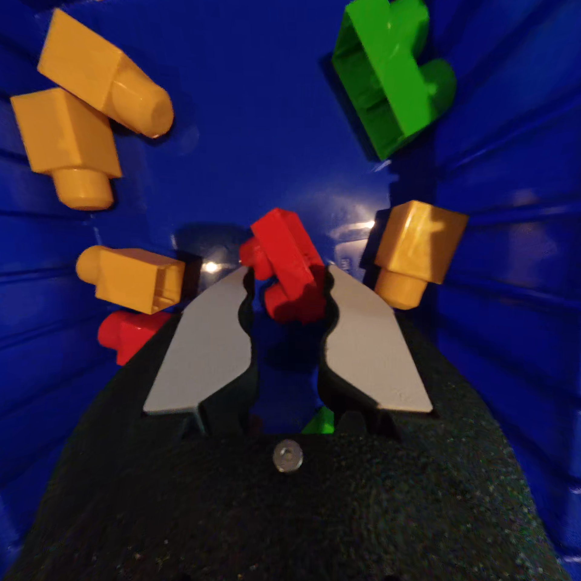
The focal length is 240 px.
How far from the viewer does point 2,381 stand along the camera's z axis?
119 mm

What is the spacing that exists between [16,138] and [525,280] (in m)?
0.262

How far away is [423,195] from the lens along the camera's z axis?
15.5 cm

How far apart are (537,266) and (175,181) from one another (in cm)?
19.8

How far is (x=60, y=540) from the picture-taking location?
0.135 feet

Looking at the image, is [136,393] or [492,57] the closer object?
[136,393]

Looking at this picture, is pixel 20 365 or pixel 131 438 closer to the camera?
pixel 131 438

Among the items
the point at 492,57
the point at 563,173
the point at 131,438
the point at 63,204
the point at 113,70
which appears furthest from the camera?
the point at 63,204

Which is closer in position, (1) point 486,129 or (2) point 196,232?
(1) point 486,129

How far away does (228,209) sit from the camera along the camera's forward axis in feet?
0.545

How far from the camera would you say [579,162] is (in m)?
0.075

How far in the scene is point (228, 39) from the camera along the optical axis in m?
0.146

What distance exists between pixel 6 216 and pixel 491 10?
24.4 cm

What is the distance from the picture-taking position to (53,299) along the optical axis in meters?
0.145

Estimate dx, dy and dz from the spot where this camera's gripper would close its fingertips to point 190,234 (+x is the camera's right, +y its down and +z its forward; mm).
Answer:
(-70, -28, 29)

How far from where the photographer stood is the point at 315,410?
0.189m

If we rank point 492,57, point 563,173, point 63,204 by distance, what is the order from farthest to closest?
point 63,204, point 492,57, point 563,173

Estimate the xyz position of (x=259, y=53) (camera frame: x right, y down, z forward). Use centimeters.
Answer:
(-1.9, -14.2, 14.7)

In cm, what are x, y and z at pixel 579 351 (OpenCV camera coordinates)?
(9.6, 2.0, 8.1)

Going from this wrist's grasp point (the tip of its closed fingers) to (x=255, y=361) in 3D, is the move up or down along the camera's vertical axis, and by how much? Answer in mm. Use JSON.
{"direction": "down", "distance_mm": 33}

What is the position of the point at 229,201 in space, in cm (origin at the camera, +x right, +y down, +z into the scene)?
(-4.1, -6.0, 16.5)

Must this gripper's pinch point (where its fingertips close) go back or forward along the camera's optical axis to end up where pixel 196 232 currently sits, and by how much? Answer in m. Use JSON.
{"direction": "forward", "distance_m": 0.028}

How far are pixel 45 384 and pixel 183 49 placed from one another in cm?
21.3

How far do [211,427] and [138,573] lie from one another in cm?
2.8

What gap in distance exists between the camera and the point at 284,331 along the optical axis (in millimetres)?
179

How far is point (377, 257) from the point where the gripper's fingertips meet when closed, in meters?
0.059

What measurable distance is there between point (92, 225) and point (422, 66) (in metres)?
0.225
